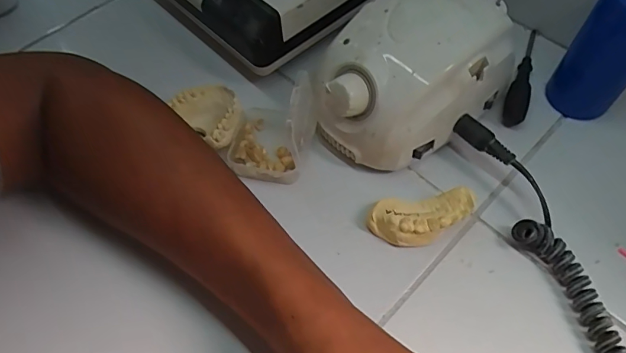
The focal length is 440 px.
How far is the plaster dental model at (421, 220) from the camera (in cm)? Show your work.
Edges: (367, 226), (474, 208)
Physical span: about 7.4 cm
Span in the image = sqrt((474 - 367)^2 + (226 - 208)^2) = 109 px
Depth = focal length * physical span / span in the image = 440 * 7.4 / 109 = 29.9 cm
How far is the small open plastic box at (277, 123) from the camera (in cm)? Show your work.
Edges: (302, 70), (260, 180)
Physical span: about 8.2 cm
Span in the image = sqrt((302 - 260)^2 + (180 - 70)^2) = 118 px
Depth = focal length * physical span / span in the image = 440 * 8.2 / 118 = 30.6 cm
